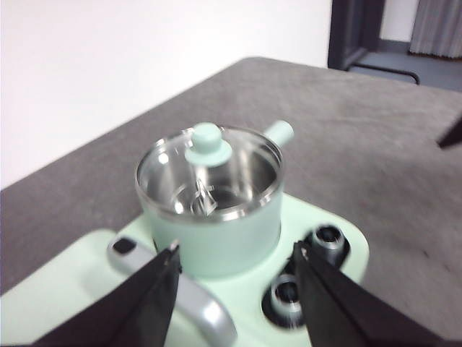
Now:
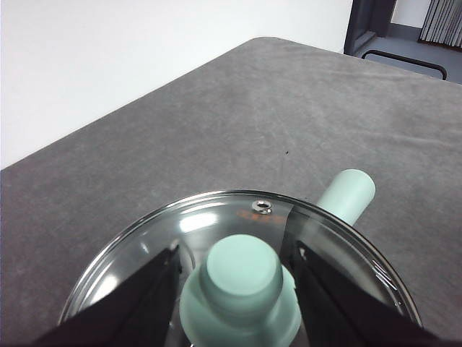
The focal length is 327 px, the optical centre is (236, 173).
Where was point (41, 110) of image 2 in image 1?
[95, 112]
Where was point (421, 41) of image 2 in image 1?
[411, 54]
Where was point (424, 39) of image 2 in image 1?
[413, 51]
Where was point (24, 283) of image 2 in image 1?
[96, 206]
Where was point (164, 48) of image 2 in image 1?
[175, 68]
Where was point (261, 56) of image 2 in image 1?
[248, 71]
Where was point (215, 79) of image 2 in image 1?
[213, 88]
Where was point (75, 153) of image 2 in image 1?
[117, 140]
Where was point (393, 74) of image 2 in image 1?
[346, 77]
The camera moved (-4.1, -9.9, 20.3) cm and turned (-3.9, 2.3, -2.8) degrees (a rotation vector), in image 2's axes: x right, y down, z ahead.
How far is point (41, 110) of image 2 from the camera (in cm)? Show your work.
Match in image 1: (95, 112)
Lens distortion: small
Corrected for the turn = (95, 112) rotated by (3.9, -2.3, 2.8) degrees = (81, 80)
Disparity in x = 81 - 41 = 40 px
Pixels from centre = 81 - 236 = -155 px
Depth = (focal length * move right - pixels from centre * move ahead) / disparity = (327 * (-4.1) - (-155) * 20.3) / 40 = (-1340.7 - (-3146.5)) / 40 = 1805.8 / 40 = 45.1 cm
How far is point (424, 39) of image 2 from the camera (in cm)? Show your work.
Match in image 1: (413, 51)
Lens distortion: small
Corrected for the turn = (413, 51) rotated by (3.9, -2.3, 2.8) degrees = (407, 37)
Disparity in x = 407 - 424 = -17 px
Pixels from centre = 407 - 236 = 171 px
Depth = (focal length * move right - pixels from centre * move ahead) / disparity = (327 * (-4.1) - 171 * 20.3) / (-17) = (-1340.7 - 3471.3) / (-17) = -4812 / (-17) = 283.1 cm
